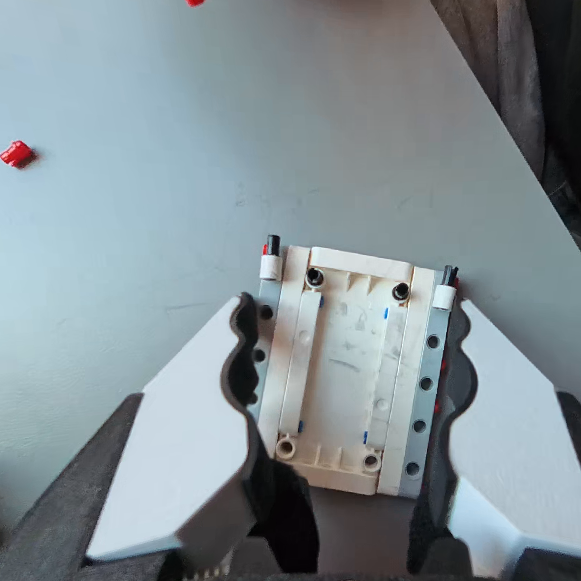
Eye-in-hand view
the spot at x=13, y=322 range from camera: 7 in
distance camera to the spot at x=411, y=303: 5 in
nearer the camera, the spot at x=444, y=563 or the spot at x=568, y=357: The spot at x=444, y=563
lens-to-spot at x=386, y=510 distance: 5 in
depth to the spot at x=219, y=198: 7 in
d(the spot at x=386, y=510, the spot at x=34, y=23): 9 in
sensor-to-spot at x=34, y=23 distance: 7 in
